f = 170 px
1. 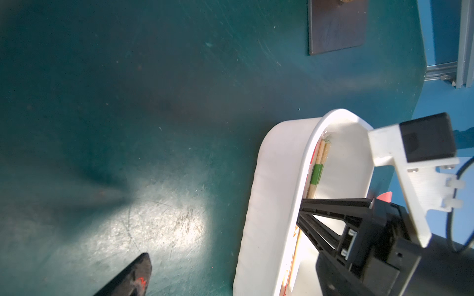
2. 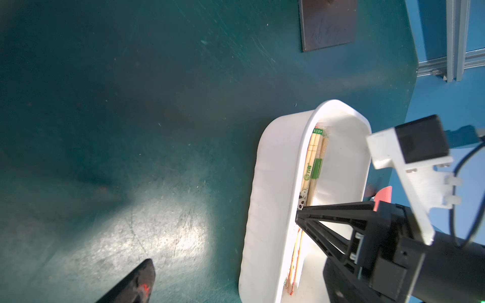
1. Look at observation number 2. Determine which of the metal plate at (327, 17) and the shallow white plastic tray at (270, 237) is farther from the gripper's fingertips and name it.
the metal plate
